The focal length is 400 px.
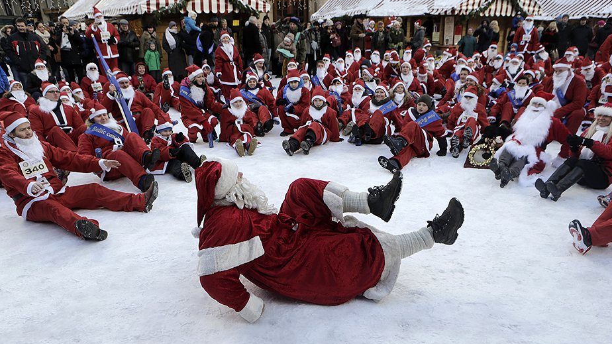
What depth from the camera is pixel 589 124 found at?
18.9ft

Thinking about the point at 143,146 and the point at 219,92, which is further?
the point at 219,92

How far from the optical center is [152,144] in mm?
5160

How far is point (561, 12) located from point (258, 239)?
58.7ft

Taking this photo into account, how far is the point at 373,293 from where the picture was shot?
2.39m

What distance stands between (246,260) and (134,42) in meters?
10.1

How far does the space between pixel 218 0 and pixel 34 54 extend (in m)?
5.26

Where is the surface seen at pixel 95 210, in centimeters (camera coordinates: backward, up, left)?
(-408, -39, 212)

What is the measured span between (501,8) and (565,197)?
40.8 feet

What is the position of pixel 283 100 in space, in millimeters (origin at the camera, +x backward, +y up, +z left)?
(-7153, 1270, 405)

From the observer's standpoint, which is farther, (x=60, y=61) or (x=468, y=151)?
(x=60, y=61)

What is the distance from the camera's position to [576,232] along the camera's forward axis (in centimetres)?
295

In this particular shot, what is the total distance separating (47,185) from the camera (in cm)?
367

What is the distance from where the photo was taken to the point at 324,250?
7.66 feet

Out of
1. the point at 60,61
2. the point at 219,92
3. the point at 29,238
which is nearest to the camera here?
the point at 29,238

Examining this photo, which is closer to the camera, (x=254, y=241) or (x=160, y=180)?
(x=254, y=241)

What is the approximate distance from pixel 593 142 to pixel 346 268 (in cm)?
305

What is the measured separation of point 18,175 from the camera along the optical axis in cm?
352

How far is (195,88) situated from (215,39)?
180 inches

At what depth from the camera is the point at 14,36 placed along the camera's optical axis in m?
8.45

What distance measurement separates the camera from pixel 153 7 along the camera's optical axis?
11.3 metres

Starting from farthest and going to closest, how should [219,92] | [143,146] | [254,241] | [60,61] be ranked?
[60,61], [219,92], [143,146], [254,241]

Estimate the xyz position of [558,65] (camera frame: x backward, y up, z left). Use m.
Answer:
(-5.81, 1.55, -3.67)
